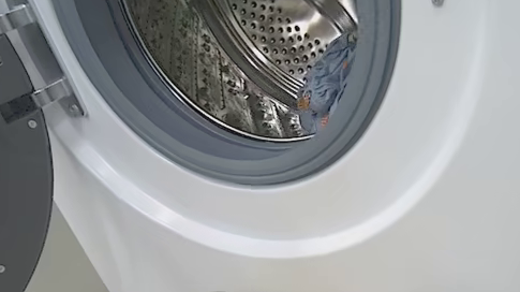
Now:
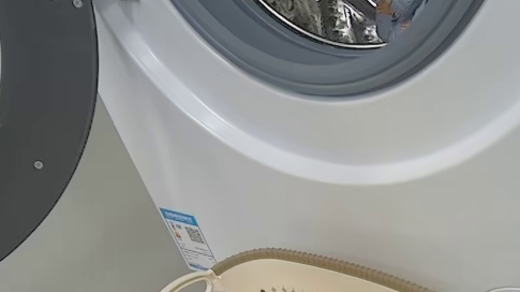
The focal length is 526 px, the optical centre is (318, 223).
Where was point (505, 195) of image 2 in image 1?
[420, 254]
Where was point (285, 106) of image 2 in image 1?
[226, 195]
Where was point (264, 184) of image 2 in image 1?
[213, 265]
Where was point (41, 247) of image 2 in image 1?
out of view
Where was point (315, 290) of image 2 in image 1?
out of view
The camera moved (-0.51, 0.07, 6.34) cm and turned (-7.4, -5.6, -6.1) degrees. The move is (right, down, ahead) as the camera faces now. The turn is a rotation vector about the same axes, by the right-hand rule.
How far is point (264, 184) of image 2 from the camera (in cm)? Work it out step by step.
In image 1: (213, 265)
Lens distortion: small
Without the rotation = (213, 265) rotated by (7.4, 5.6, 6.1) degrees = (265, 188)
Disparity in y = 188 - 184 = 4 px, too small to triangulate
Depth ≈ 52.6 cm
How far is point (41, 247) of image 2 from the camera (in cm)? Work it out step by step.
In image 1: out of view, so can't triangulate
Depth ≈ 90.0 cm
